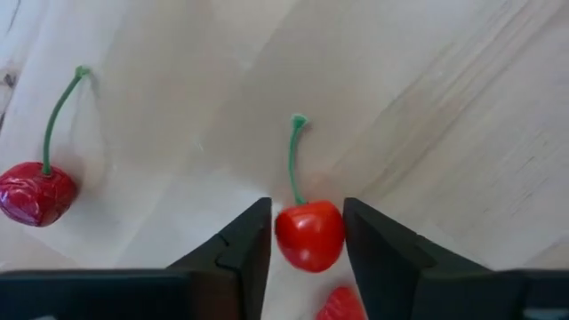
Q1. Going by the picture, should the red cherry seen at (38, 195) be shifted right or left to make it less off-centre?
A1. right

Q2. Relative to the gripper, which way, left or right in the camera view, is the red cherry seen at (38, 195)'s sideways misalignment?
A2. left

